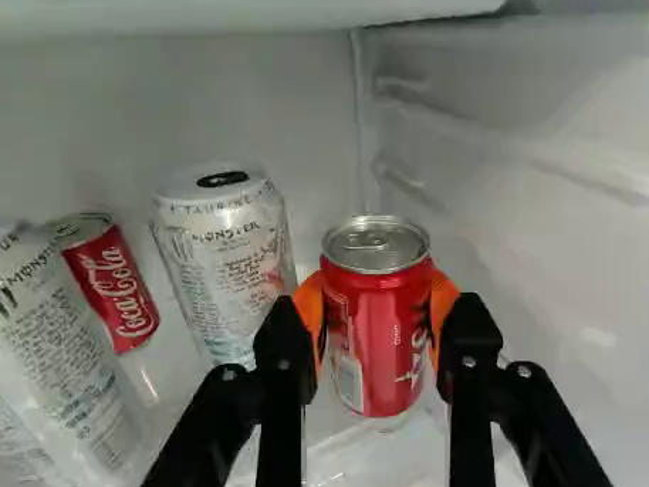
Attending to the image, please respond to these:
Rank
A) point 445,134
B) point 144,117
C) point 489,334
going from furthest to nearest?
point 144,117
point 445,134
point 489,334

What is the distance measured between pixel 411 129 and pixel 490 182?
0.100m

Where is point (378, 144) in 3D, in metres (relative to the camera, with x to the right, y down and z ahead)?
(0.056, -0.104, 0.345)

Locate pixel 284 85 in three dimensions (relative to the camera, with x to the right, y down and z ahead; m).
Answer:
(-0.036, -0.144, 0.312)

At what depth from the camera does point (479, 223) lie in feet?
0.759

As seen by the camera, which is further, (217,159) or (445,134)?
(217,159)

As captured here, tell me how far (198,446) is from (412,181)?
25.5cm

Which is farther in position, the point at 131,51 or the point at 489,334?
the point at 131,51

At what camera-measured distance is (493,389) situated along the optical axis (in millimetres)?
115

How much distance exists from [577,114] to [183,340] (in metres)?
0.380

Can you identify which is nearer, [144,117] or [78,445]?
[78,445]

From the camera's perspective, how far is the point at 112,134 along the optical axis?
0.944ft

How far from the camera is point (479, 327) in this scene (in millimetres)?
134

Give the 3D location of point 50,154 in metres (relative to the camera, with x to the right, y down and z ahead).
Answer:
(-0.203, -0.068, 0.281)

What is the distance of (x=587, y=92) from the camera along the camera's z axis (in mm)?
138

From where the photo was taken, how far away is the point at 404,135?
29.7 centimetres

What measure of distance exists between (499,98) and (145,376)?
39.2 cm

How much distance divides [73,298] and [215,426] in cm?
10.5

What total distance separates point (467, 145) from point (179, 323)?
0.314m

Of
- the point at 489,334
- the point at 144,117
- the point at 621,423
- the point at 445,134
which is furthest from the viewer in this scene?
the point at 144,117

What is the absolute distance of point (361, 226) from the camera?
17.8 centimetres

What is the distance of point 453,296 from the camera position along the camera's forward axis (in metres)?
0.161

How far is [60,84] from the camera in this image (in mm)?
265
